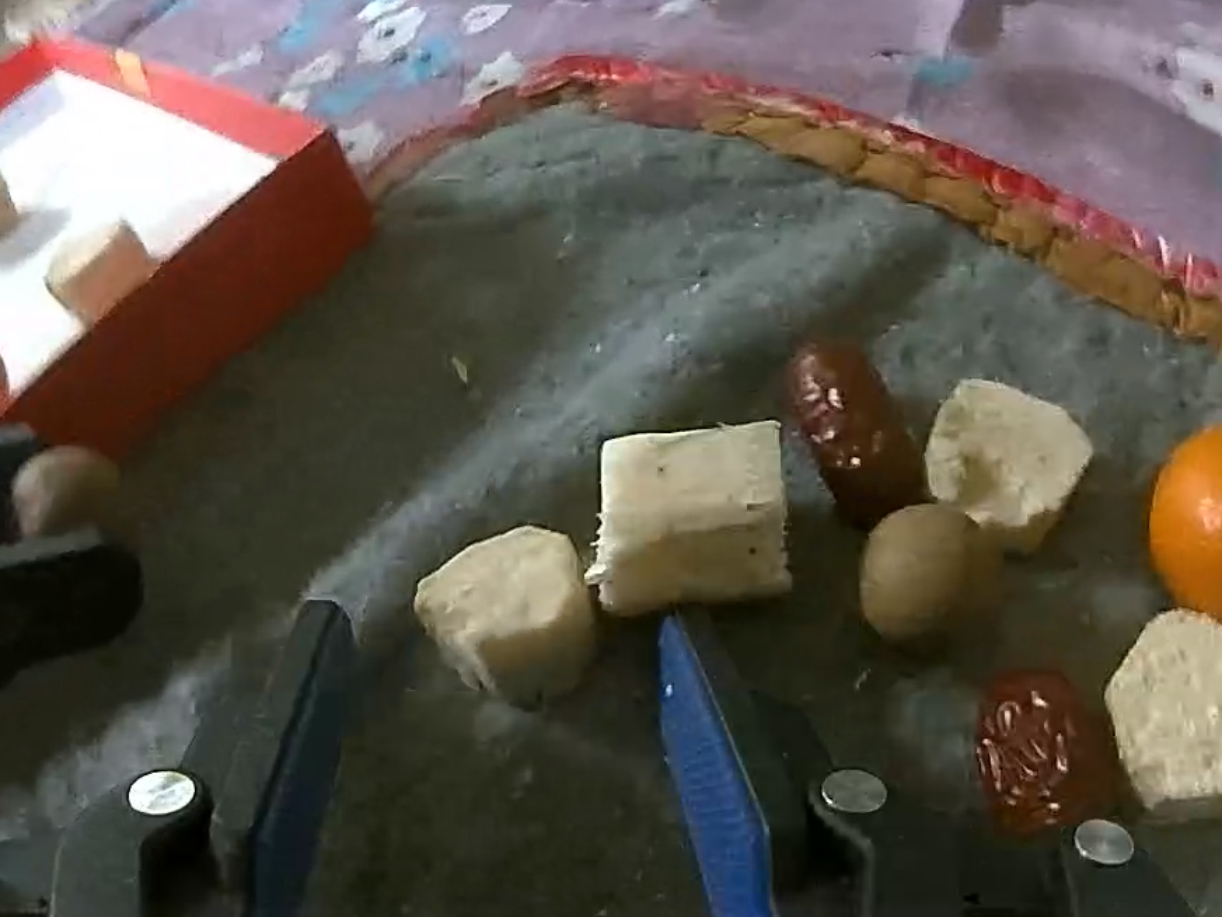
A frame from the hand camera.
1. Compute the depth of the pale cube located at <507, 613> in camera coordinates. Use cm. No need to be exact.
Approximately 12 cm.
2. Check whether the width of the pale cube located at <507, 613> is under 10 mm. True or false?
False.
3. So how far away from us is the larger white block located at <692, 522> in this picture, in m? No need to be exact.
Approximately 0.11 m.
